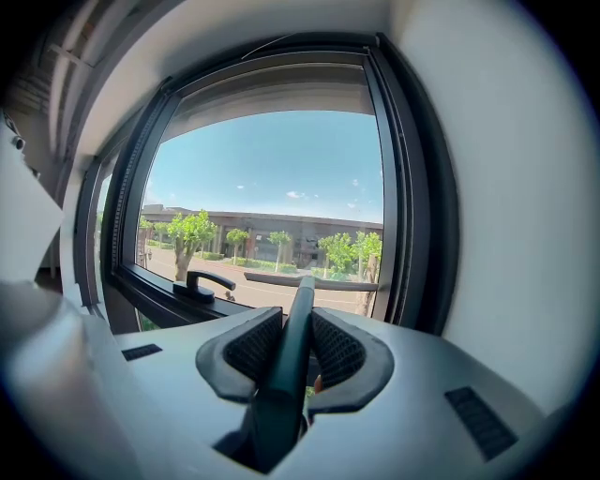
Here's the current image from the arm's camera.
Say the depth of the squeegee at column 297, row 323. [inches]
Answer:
~3.9 inches
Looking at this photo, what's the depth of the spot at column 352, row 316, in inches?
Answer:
~3.4 inches
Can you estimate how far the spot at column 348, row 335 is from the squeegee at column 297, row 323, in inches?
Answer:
~1.8 inches
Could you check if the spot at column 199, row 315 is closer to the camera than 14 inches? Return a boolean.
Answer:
true
